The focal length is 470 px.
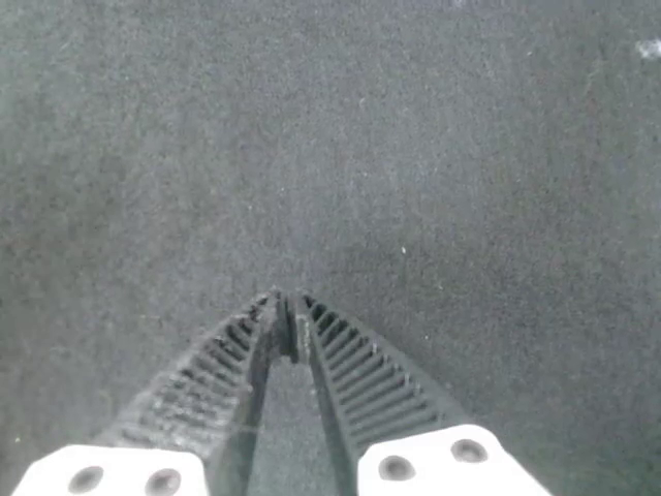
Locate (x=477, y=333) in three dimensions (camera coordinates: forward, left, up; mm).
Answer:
(148, -48, -29)

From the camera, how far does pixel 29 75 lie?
0.152m

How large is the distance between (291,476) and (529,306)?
9.0 cm

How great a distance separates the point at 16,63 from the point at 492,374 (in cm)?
18.2

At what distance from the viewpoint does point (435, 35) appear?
155 millimetres

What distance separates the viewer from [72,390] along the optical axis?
5.67 inches

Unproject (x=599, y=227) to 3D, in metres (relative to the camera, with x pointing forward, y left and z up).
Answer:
(0.152, -0.089, 0.004)

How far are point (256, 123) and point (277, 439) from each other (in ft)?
0.323

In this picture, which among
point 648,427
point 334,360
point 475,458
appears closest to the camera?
point 475,458

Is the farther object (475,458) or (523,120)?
(523,120)

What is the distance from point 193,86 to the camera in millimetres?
152

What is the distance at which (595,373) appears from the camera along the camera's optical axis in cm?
14.8

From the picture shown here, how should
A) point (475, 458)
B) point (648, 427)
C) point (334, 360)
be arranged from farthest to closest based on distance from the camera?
point (648, 427)
point (334, 360)
point (475, 458)

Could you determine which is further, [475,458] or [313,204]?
[313,204]

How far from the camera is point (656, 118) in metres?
0.154

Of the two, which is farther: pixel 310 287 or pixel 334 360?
pixel 310 287

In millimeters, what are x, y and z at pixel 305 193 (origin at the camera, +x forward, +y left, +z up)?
(150, 6, 15)

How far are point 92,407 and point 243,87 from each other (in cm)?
11.0

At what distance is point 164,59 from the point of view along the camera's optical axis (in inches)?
6.01

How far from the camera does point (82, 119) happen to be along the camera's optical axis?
151 millimetres

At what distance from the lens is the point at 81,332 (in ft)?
0.477

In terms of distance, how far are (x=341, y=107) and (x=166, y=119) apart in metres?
0.056

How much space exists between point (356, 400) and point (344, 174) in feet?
0.263
